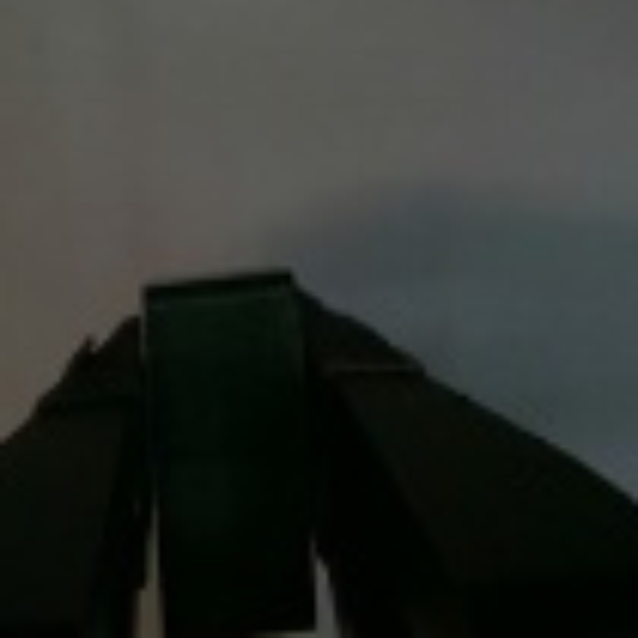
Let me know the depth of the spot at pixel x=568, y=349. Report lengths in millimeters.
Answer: It's about 196 millimeters away.
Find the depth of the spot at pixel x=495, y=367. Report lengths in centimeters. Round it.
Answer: Estimated at 20 centimeters.
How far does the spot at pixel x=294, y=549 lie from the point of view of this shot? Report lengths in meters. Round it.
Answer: That's 0.12 meters.
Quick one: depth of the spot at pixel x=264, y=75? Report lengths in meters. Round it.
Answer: That's 0.19 meters.
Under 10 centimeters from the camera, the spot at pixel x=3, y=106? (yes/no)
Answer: No
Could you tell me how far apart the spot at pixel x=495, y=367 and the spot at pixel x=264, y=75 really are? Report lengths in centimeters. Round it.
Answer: Approximately 6 centimeters.
